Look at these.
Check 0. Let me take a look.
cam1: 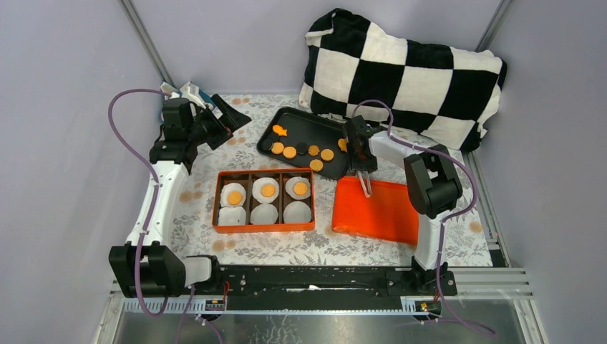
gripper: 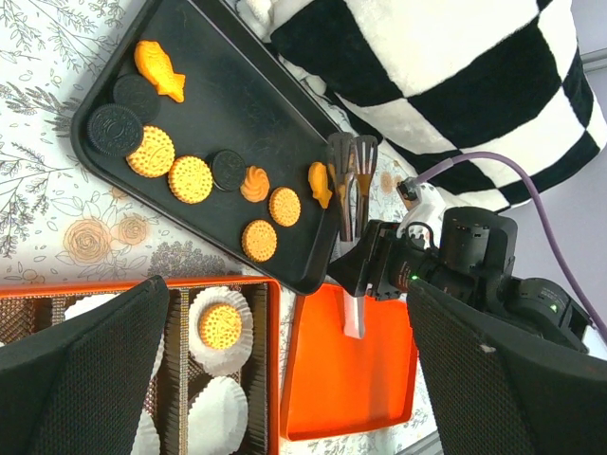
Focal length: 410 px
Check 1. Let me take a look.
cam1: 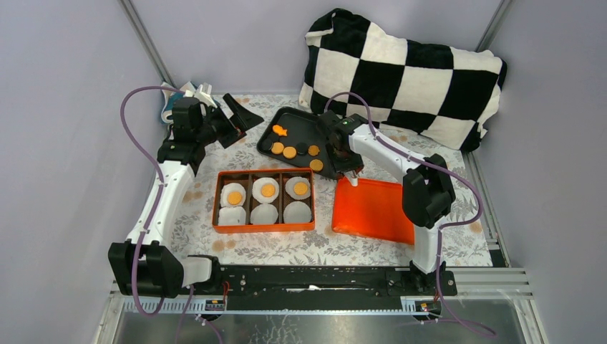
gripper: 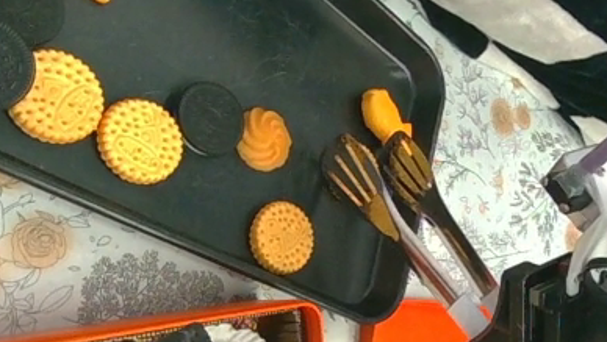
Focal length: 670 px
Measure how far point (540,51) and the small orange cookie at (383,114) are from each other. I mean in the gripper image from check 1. About 159 mm
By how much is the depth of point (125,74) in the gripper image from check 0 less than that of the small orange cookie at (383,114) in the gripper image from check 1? 167 mm
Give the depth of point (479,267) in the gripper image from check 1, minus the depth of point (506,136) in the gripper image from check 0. -126 mm
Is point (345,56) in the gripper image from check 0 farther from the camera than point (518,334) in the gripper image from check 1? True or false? True
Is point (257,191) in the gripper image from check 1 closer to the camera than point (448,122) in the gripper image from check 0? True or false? True
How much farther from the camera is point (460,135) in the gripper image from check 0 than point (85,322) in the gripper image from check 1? 180 mm
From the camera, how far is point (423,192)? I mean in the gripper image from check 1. About 485 mm
